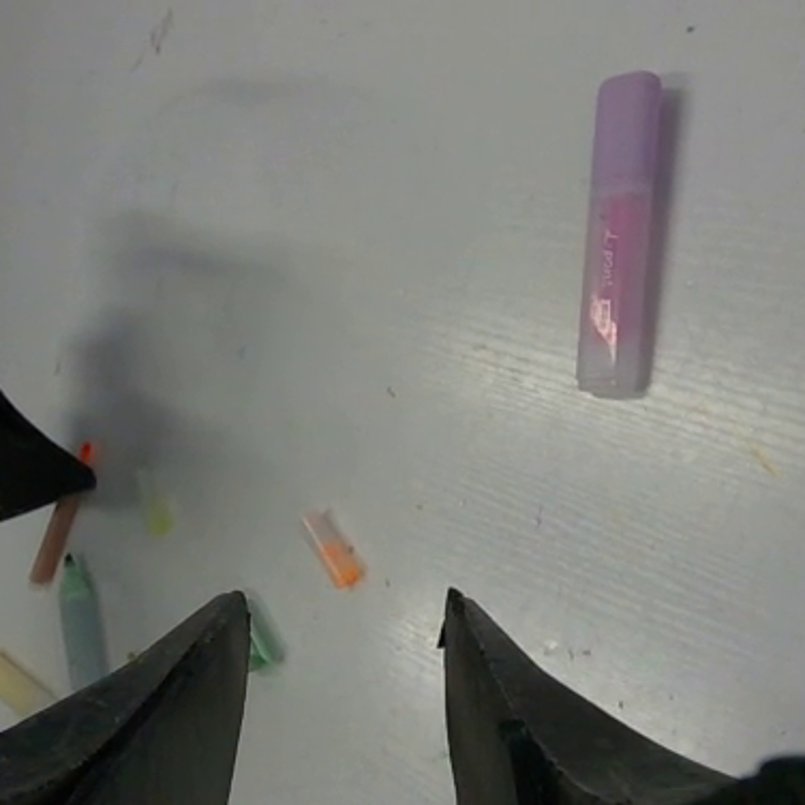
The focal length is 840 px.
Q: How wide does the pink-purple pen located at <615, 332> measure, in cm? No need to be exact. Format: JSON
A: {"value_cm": 2}
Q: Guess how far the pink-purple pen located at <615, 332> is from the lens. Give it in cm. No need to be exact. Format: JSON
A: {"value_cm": 31}
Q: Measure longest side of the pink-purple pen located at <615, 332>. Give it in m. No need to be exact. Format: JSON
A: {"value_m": 0.12}
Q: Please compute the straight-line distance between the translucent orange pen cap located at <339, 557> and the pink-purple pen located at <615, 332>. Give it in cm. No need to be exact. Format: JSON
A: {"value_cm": 16}
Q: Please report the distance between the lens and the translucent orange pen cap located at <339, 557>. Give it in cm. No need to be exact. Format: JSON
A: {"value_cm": 40}
